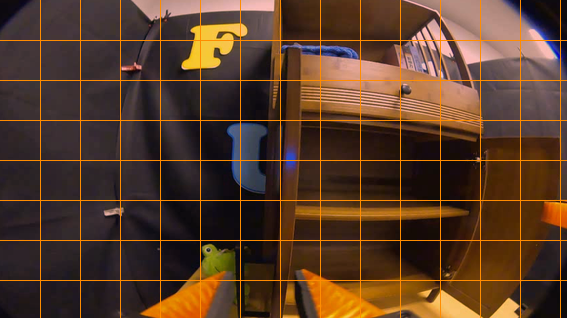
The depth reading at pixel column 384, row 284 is 0.53 m.
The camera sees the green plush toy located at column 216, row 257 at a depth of 0.52 m.
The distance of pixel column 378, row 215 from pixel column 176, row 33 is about 1.23 m.
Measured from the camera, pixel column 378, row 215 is 0.43 m away.
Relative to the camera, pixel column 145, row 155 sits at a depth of 0.79 m.
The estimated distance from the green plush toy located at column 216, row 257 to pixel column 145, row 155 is 0.60 m.
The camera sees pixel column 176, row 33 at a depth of 0.83 m.
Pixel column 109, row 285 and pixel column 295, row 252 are 0.84 m apart.
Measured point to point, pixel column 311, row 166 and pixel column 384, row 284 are 0.54 m apart.
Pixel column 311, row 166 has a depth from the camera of 0.77 m.
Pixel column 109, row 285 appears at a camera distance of 0.52 m.
